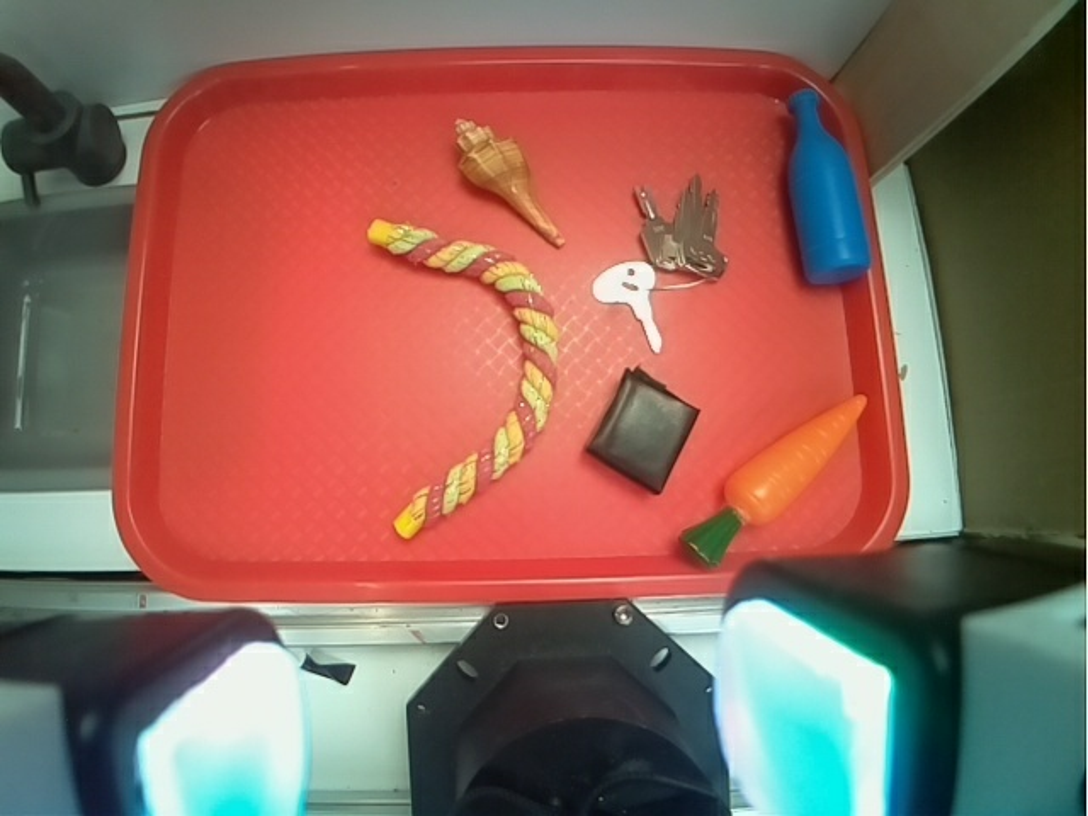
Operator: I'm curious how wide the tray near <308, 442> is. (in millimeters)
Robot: 398 millimeters
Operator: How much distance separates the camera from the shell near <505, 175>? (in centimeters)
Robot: 29.3 centimeters
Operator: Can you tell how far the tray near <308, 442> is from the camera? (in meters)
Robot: 0.285 meters
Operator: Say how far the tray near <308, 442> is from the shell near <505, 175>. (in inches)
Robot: 6.8 inches
